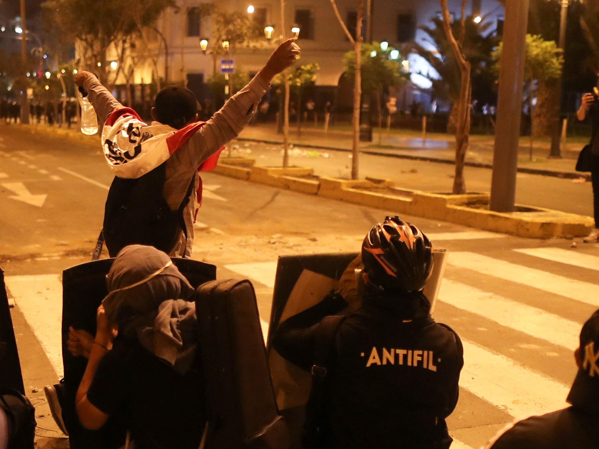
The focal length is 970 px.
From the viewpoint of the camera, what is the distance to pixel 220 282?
3.06m

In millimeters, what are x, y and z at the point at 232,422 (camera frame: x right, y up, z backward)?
(-212, -625, -3020)

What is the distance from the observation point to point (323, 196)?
1727 cm

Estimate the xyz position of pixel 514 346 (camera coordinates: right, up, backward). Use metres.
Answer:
(1.55, -0.89, -7.08)

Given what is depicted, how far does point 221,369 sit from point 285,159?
19191 millimetres

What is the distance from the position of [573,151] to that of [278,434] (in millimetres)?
34494

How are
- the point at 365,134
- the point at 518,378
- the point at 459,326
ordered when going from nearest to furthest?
the point at 518,378 < the point at 459,326 < the point at 365,134

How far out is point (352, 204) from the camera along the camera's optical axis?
16.1m

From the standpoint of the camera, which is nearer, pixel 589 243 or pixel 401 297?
pixel 401 297

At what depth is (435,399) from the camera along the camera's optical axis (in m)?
3.31

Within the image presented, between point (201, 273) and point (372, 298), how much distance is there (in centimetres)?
90

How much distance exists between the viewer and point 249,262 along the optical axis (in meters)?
10.2

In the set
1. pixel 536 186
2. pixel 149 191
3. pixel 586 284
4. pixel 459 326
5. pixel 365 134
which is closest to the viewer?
pixel 149 191

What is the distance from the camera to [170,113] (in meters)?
4.94

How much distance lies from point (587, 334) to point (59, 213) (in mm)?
12723

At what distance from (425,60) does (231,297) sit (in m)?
59.6

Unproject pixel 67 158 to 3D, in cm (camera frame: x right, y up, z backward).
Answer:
(-664, 189, -2738)

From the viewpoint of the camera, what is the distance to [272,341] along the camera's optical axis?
3.70 m

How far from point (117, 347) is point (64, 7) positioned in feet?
140

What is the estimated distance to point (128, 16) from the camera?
42.8 m

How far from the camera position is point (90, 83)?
5814 mm

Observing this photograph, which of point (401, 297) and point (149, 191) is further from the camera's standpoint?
point (149, 191)

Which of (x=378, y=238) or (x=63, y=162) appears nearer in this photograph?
(x=378, y=238)
